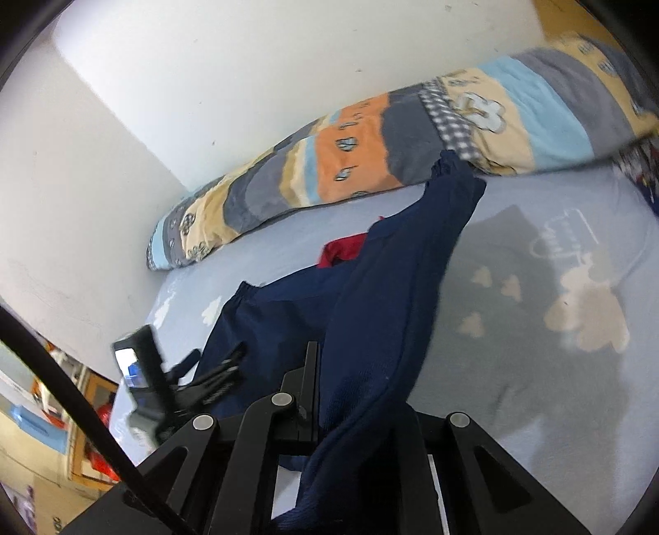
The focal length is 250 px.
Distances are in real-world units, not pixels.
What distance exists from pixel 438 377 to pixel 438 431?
0.633 feet

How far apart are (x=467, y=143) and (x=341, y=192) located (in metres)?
0.277

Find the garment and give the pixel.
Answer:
[391,296]

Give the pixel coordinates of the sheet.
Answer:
(536,391)

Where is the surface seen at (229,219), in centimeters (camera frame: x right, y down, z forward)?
(-27.3, -18.3, 67.0)

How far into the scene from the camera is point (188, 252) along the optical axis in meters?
0.817

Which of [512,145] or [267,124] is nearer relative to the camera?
[512,145]

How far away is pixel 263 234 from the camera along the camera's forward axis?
65.8 centimetres

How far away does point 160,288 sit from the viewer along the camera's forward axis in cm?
99.7

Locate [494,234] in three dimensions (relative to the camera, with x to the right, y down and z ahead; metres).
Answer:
(0.233, -0.068, 0.288)

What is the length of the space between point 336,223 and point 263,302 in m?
0.215

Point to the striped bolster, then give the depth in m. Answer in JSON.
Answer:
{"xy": [371, 165], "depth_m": 0.443}

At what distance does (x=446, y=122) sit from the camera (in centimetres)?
32.1

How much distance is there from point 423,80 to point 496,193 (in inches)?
27.39

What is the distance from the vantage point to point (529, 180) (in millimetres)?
292

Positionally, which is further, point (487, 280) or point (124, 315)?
point (124, 315)

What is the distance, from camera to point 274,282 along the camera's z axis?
47.2 centimetres

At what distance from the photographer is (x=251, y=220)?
0.651 metres

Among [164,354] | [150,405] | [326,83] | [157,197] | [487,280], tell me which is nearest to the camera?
[150,405]

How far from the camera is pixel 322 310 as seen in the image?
0.354m
